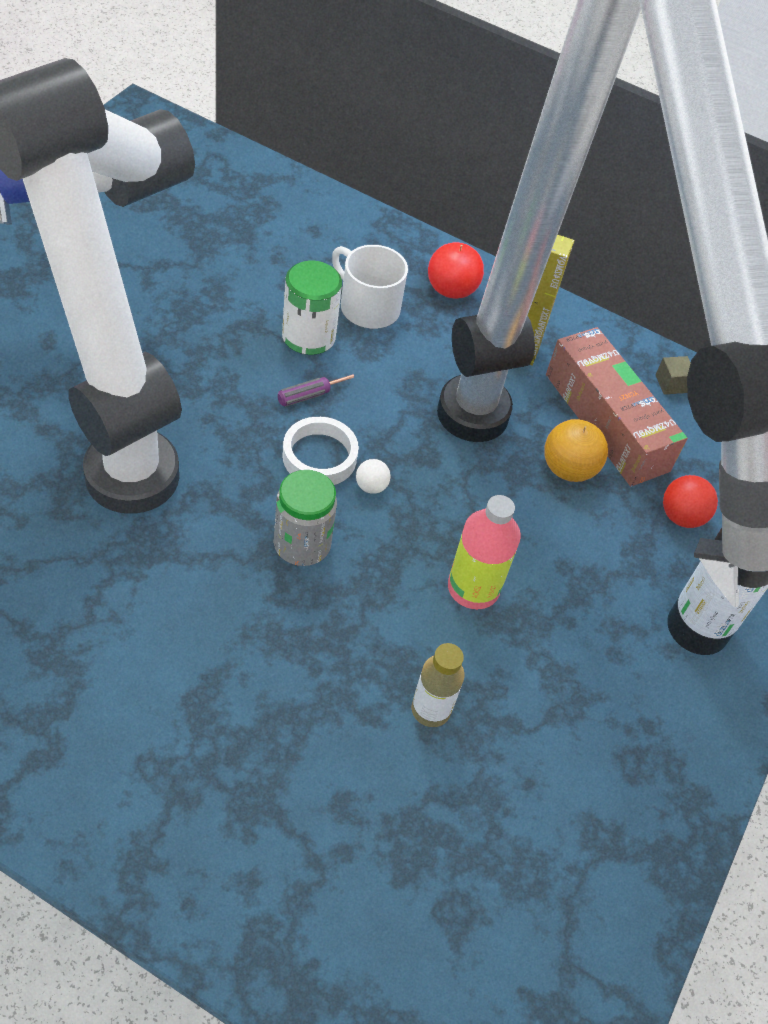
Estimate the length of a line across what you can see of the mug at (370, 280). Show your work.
Physical size ≈ 11.5 cm
Opposite edges: (370, 245), (370, 327)
Size in the image = 327 - 245 = 82 px
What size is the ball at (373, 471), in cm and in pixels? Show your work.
Physical size ≈ 4.2 cm
Opposite edges: (373, 459), (373, 493)
Size in the image = 493 - 459 = 34 px
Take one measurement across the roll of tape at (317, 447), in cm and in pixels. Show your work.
Physical size ≈ 9.5 cm
Opposite edges: (284, 439), (356, 457)
Size in the image = √((356 - 284)² + (457 - 439)²) = 74 px
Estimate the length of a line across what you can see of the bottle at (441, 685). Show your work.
Physical size ≈ 4.4 cm
Opposite edges: (419, 678), (459, 691)
Size in the image = √((459 - 419)² + (691 - 678)²) = 42 px
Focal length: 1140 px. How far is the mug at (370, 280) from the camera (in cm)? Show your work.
Depth = focal length × physical size / size in the image = 1140 × 11.5 / 82 = 159.9 cm
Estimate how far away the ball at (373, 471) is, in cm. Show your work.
Depth = focal length × physical size / size in the image = 1140 × 4.2 / 34 = 140.8 cm
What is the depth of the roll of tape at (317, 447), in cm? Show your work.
Depth = focal length × physical size / size in the image = 1140 × 9.5 / 74 = 146.4 cm
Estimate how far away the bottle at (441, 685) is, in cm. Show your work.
Depth = focal length × physical size / size in the image = 1140 × 4.4 / 42 = 119.4 cm
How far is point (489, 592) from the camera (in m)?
1.326
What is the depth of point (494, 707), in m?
1.281
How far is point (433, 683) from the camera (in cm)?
118.7
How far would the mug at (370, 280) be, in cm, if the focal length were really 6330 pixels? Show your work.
Depth = focal length × physical size / size in the image = 6330 × 11.5 / 82 = 887.7 cm
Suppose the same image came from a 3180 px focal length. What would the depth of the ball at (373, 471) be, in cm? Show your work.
Depth = focal length × physical size / size in the image = 3180 × 4.2 / 34 = 392.8 cm
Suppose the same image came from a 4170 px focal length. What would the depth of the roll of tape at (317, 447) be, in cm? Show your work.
Depth = focal length × physical size / size in the image = 4170 × 9.5 / 74 = 535.3 cm
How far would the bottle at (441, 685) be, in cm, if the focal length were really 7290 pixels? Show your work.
Depth = focal length × physical size / size in the image = 7290 × 4.4 / 42 = 763.7 cm
